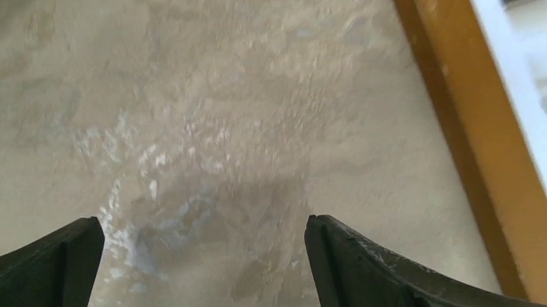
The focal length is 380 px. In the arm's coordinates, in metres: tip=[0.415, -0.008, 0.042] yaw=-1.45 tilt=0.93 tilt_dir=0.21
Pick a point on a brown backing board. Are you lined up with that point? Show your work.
Brown backing board: at (529, 256)
Spot straight below the gripper: (215, 220)
Gap right in the image ≈ 0.123 m
Gap up in the image ≈ -0.011 m
Image right, in the arm's axes = (cos(yaw), sin(yaw)) = (cos(-1.45), sin(-1.45)) = (0.121, -0.993)
Image up, in the arm's axes = (-sin(yaw), cos(yaw)) = (0.993, 0.121)
Move = gap right × image right + gap up × image up = 0.123 × (0.121, -0.993) + (-0.011) × (0.993, 0.121) = (0.004, -0.123) m
Target = tip + move = (0.415, -0.008) + (0.004, -0.123) = (0.419, -0.131) m
Length of the move = √(0.004² + (-0.123)²) = 0.123 m
Lined up (within 0.02 m)? 0.123 ≥ 0.02, so no
